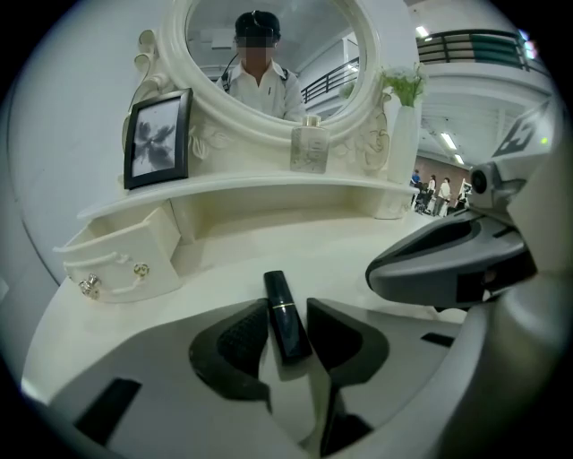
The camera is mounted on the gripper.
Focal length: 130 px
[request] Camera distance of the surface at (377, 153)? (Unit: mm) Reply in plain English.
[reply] Approximately 316 mm.
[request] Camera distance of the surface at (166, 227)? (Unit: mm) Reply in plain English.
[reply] Approximately 130 mm.
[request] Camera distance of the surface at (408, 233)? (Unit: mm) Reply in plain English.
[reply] Approximately 256 mm.
